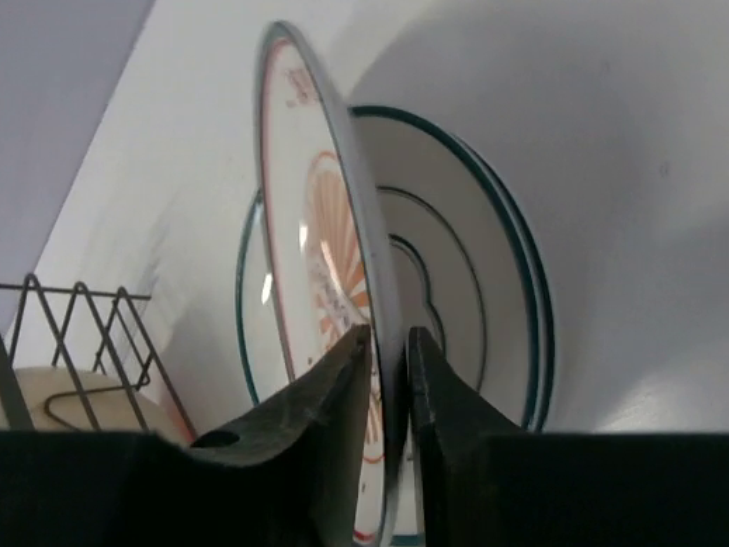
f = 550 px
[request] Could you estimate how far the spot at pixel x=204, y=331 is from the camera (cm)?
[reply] The spot at pixel x=204, y=331 sits about 36.4 cm away.
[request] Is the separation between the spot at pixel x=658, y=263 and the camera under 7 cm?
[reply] nope
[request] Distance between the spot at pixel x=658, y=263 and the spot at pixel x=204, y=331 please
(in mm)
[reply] I get 282 mm.
